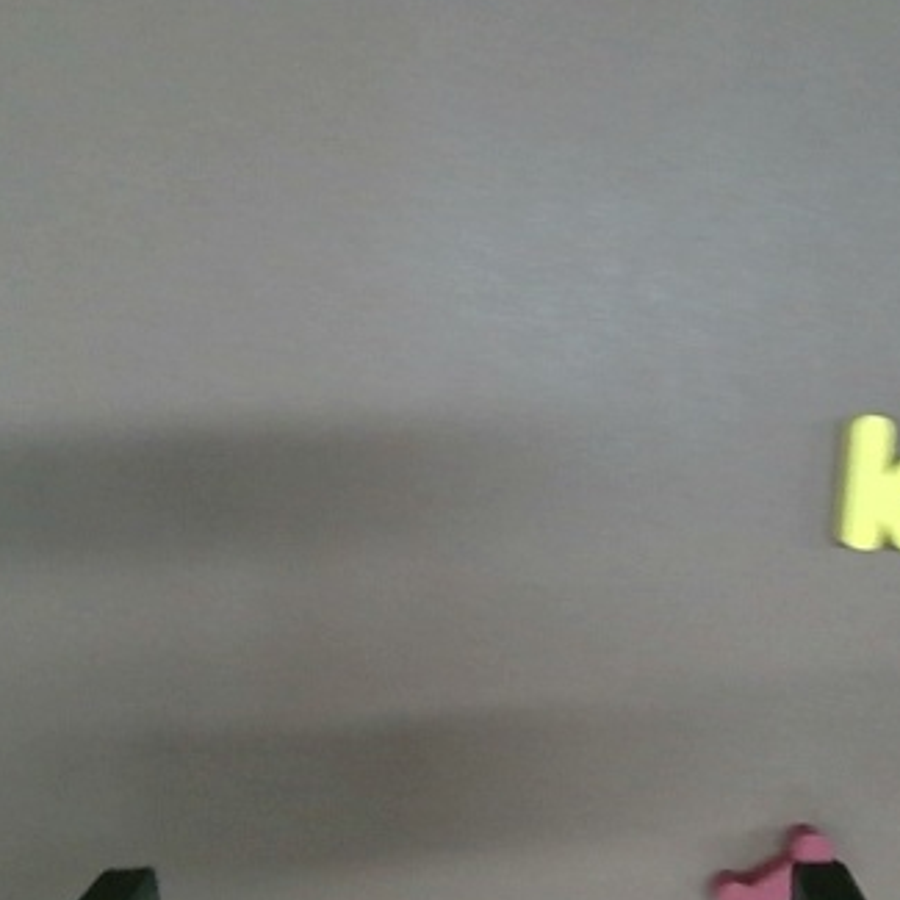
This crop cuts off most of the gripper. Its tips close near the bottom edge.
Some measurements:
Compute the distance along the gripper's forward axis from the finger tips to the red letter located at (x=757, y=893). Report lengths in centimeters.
Estimated 10.1 cm.
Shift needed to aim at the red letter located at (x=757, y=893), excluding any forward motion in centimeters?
Jog 6.5 cm to the right and 5.4 cm down.
